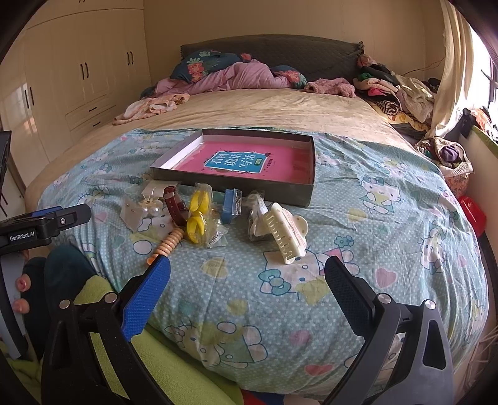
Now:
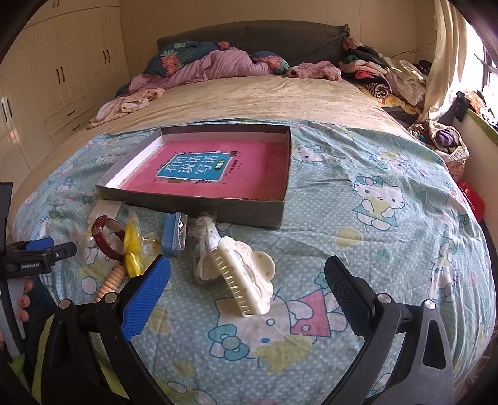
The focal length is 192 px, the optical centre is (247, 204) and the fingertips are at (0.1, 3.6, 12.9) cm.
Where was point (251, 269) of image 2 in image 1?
[293, 227]
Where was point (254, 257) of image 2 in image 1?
[294, 219]
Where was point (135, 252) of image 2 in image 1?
[204, 213]
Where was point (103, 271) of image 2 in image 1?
[158, 235]
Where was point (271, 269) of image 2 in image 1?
[305, 228]
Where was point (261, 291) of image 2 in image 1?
[299, 242]
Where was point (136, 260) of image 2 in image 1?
[204, 219]
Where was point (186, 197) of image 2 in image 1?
[243, 178]
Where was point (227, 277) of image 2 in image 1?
[274, 232]
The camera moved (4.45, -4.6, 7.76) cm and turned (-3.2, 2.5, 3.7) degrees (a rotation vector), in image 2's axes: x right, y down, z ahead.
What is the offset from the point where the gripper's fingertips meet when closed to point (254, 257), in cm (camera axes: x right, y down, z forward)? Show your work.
Same point in image 1: (294, 219)
Lens distortion: small
With the camera's turn undone = (294, 219) rotated by (3.2, -2.5, -3.7) degrees = (286, 205)
Disparity in y = 205 - 257 = -52 px
Pixels from centre = 205 - 204 = 1 px
Depth = (focal length * move down - pixels from centre * move ahead) / disparity = (192 * (-4.6) - 1 * 7.76) / (-52) = (-883.2 - 7.76) / (-52) = -890.96 / (-52) = 17.1 cm
Right of the camera = (x - centre x) * depth / focal length = (254 - 247) * 17.1 / 192 = 0.6 cm
Down from the camera = (y - centre y) * depth / focal length = (257 - 204) * 17.1 / 192 = 4.7 cm
From the fingertips = (right, down, depth) - fingertips = (0.6, 4.7, 17.1) - (0.1, 3.6, 12.9) = (0.5, 1.1, 4.2) cm
Would the fingertips close on that exact spot? no
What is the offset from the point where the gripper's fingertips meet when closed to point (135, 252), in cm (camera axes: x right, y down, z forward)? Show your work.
Same point in image 1: (204, 213)
Lens distortion: too large to triangulate
Depth ~ 16.4 cm
Right of the camera ~ -11.2 cm
Down from the camera ~ 4.8 cm
From the fingertips = (right, down, depth) - fingertips = (-11.2, 4.8, 16.4) - (0.1, 3.6, 12.9) = (-11.3, 1.2, 3.5) cm
Would the fingertips close on that exact spot? no
